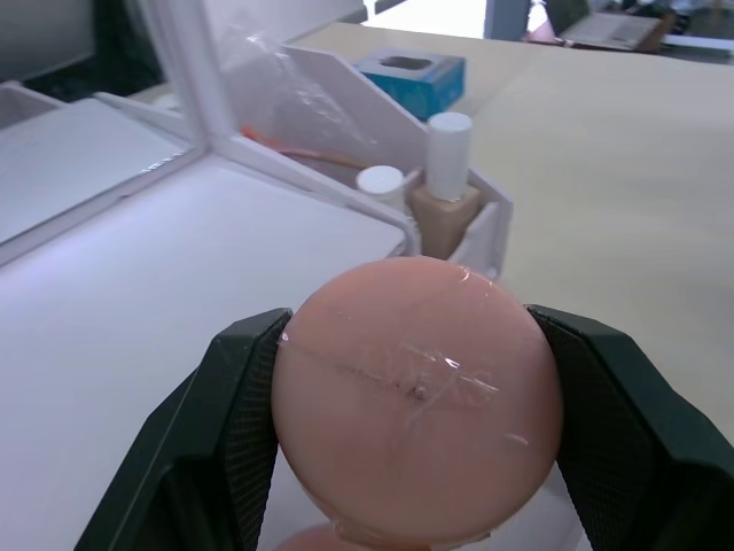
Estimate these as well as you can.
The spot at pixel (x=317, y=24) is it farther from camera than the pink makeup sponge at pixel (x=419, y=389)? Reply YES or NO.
YES

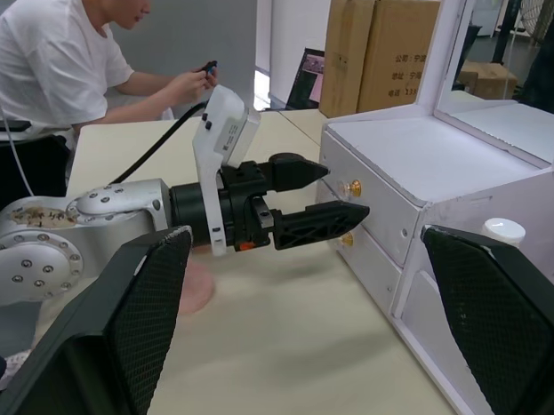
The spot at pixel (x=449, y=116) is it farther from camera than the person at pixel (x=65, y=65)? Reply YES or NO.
NO

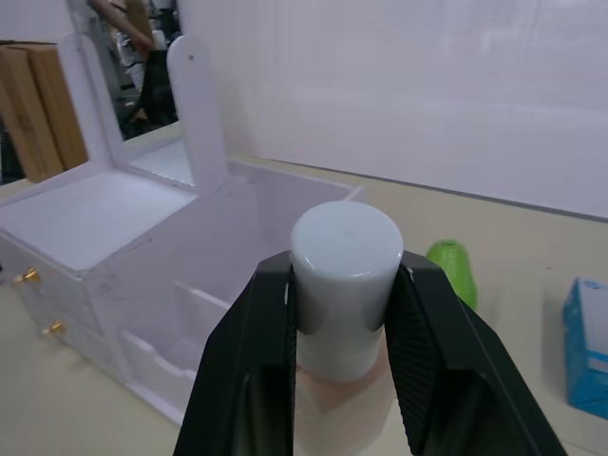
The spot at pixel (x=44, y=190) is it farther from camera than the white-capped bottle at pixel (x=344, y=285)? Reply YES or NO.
YES

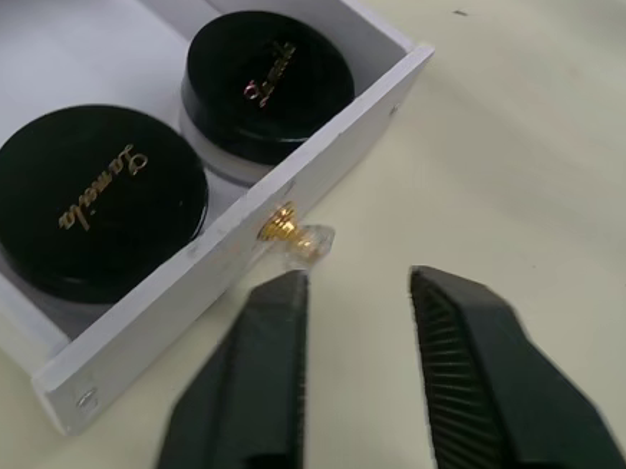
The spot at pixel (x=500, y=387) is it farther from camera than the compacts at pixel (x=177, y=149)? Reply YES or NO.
NO

